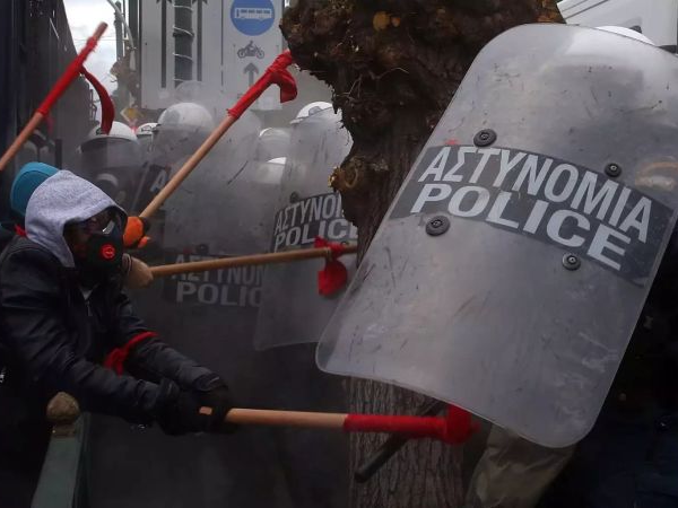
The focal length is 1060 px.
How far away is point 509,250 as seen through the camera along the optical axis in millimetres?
2252

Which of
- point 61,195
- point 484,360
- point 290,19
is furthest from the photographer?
point 290,19

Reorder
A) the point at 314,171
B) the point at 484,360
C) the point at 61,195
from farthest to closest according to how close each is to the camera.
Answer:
the point at 314,171 → the point at 61,195 → the point at 484,360

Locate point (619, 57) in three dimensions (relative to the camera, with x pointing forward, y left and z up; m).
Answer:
(2.48, -0.64, 0.45)

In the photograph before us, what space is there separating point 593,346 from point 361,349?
48 cm

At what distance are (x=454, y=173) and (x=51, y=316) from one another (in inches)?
44.1

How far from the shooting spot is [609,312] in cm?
222

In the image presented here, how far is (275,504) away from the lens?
15.8 ft

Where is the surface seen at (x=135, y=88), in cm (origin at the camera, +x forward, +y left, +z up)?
(1925, 372, 302)

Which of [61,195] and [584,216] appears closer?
[584,216]

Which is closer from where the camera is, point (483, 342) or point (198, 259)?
point (483, 342)

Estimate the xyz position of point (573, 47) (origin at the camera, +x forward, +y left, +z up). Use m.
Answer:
(2.52, -0.55, 0.48)

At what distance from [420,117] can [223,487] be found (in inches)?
88.2

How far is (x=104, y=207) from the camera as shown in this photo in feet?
9.54

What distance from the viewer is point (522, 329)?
2192mm

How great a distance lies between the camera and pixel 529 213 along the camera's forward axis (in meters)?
2.28

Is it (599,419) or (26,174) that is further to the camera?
(26,174)

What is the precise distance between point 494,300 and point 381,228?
0.37 metres

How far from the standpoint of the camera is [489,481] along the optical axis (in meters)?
3.09

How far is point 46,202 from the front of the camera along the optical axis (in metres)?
2.85

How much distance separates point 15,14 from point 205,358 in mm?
1833

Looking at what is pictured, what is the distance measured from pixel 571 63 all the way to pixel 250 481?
9.62 ft

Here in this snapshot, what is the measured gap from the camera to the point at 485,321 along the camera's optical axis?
220cm
